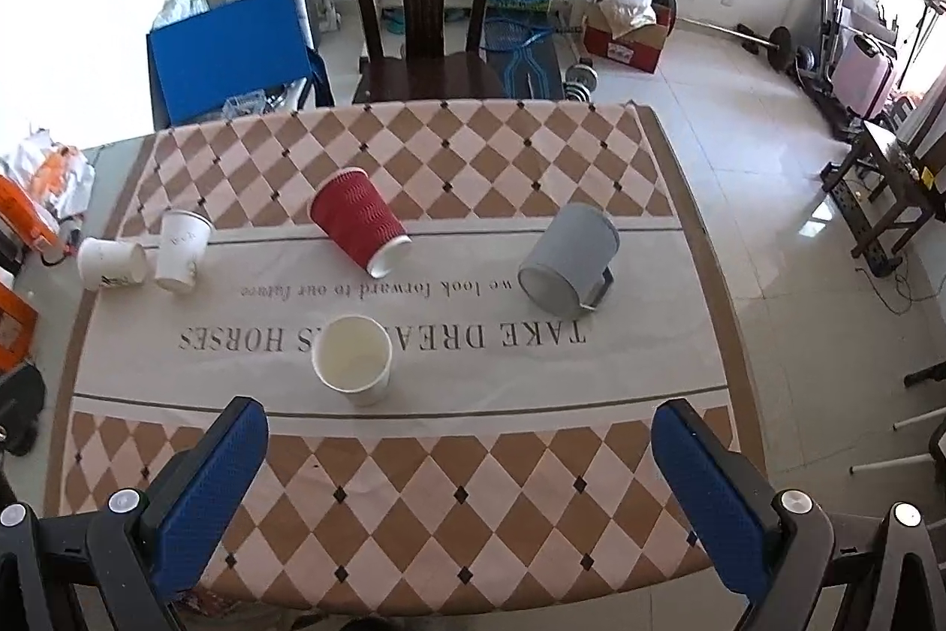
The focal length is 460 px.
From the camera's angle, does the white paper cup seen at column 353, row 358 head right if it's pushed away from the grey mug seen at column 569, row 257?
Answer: no
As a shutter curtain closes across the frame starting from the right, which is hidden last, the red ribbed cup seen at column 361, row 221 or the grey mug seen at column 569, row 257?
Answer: the red ribbed cup
